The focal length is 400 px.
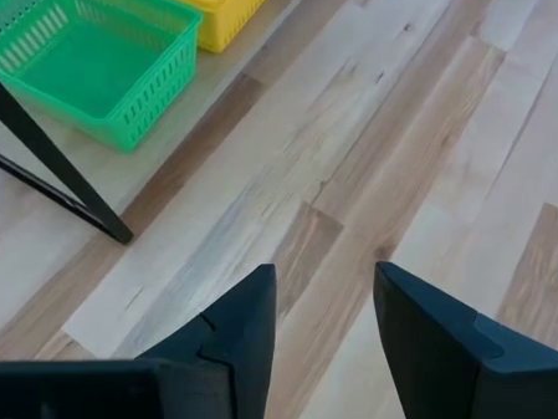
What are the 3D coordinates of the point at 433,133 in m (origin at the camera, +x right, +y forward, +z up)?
(0.142, 0.366, 0.070)

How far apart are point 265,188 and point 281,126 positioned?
6.5 cm

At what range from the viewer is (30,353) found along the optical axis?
0.287 meters

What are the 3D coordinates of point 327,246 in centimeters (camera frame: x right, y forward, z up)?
(3.9, 32.0, -3.0)

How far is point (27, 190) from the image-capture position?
1.117ft

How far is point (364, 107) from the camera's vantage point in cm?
37.9

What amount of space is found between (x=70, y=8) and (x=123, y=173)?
16.0 cm

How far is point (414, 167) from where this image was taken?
1.152ft

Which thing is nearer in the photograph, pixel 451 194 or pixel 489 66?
pixel 451 194

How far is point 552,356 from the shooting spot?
2.30 inches

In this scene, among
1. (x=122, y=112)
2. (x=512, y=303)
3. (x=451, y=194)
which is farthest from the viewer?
(x=451, y=194)

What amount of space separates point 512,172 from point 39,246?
402 millimetres

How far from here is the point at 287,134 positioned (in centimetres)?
36.5

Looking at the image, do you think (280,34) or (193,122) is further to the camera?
(280,34)

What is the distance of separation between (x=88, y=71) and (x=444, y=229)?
32.9 centimetres

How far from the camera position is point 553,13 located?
0.434 metres

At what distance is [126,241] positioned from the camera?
1.053ft

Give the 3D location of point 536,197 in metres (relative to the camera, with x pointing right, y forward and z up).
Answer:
(0.221, 0.339, 0.011)

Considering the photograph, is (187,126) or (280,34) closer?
(187,126)

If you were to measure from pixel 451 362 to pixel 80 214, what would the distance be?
12.74 inches

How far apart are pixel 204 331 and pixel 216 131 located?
31.5cm

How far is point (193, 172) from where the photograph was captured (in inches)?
13.73

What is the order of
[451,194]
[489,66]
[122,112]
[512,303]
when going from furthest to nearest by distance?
[489,66], [451,194], [512,303], [122,112]
